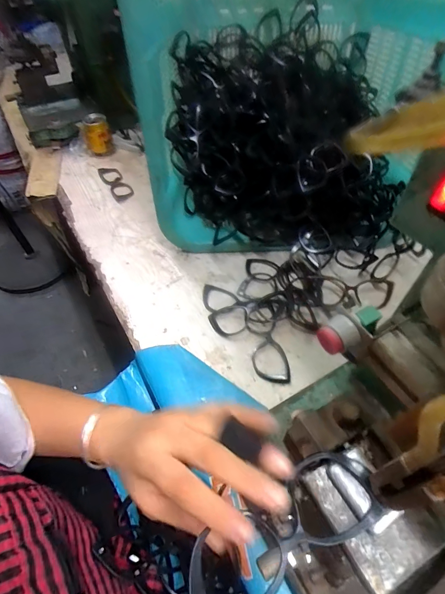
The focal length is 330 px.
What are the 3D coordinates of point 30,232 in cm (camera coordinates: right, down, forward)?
(-101.2, -33.9, 170.1)

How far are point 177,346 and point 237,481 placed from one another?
32.7 centimetres

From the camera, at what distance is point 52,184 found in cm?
83.3

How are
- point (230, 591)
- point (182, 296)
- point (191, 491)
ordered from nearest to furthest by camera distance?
1. point (191, 491)
2. point (230, 591)
3. point (182, 296)

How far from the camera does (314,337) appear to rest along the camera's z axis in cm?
57.0

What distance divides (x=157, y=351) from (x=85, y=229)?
1.242ft

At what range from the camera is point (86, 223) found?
753mm

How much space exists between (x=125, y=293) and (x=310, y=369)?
362 millimetres

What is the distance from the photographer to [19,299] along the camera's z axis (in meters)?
1.661

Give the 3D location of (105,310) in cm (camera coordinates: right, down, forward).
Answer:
(-53.9, 6.2, 150.7)

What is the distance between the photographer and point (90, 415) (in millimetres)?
334

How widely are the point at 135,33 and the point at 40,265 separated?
1518 millimetres

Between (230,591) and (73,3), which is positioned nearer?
(230,591)

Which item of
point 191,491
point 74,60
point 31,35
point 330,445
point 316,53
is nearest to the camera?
point 191,491

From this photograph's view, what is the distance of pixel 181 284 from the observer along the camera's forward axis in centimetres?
64.5

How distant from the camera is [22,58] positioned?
871 mm

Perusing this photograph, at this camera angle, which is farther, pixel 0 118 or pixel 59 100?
pixel 0 118

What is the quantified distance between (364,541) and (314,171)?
532mm

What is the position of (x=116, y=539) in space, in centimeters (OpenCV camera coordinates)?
(-13.2, 30.0, 42.1)

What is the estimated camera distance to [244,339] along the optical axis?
56.1 cm

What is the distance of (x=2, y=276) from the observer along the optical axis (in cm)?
168.7

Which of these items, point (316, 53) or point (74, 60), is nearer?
point (316, 53)

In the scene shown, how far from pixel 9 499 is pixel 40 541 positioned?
41 millimetres
